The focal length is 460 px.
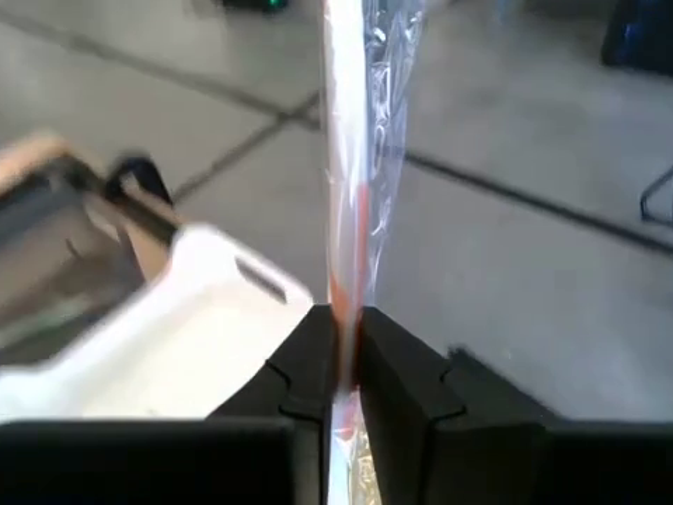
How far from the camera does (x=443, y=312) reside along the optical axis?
1.385m

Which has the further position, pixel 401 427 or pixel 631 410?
pixel 631 410

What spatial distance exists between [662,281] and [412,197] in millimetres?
816

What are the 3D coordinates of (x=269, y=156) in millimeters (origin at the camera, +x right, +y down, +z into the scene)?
(-297, -426, 2003)

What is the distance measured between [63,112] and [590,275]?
8.663ft

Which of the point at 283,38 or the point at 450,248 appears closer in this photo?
the point at 450,248

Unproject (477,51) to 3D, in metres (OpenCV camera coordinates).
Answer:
(0.775, -1.114, 2.560)

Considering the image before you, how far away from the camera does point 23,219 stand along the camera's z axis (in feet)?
1.476

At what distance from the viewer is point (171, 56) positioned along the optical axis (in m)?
2.832

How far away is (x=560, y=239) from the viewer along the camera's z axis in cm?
156.1

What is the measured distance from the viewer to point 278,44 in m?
2.826

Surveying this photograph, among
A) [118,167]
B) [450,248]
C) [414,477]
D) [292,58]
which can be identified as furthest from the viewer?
[292,58]

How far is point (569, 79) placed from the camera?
7.490 ft

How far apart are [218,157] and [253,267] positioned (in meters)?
1.812

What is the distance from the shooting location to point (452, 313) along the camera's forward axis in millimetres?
1383

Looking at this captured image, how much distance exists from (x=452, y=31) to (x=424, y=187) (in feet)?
4.847

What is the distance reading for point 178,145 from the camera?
2131 mm
